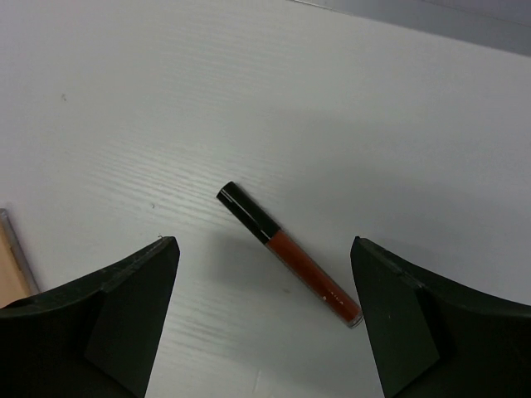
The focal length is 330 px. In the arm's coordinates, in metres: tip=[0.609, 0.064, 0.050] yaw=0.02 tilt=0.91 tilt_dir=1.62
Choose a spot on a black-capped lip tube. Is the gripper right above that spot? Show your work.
Black-capped lip tube: at (290, 258)
Going straight down, the gripper lands at: (266, 238)
Error right in the image: about 0.014 m
Error up in the image: about -0.011 m
Image right, in the arm's axes = (cos(yaw), sin(yaw)) = (cos(0.02), sin(0.02)) = (1.000, 0.020)
Image up, in the arm's axes = (-sin(yaw), cos(yaw)) = (-0.020, 1.000)
Move = error right * image right + error up * image up = 0.014 * (1.000, 0.020) + (-0.011) * (-0.020, 1.000) = (0.014, -0.011) m
Goal = tip + move = (0.609, 0.064) + (0.014, -0.011) = (0.623, 0.053) m
Distance to move = sqrt(0.014^2 + (-0.011)^2) = 0.018 m
Lined up (within 0.02 m)? 0.018 < 0.02, so yes
